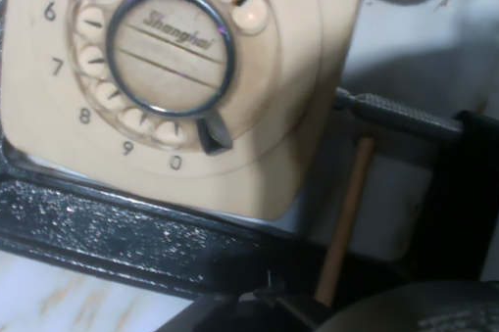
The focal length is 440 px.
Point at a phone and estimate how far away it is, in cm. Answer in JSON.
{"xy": [167, 92], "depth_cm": 16.4}
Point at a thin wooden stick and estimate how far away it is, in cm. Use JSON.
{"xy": [336, 252], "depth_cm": 23.8}
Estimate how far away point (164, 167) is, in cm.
19.0
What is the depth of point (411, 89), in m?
0.255
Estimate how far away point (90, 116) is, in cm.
18.0
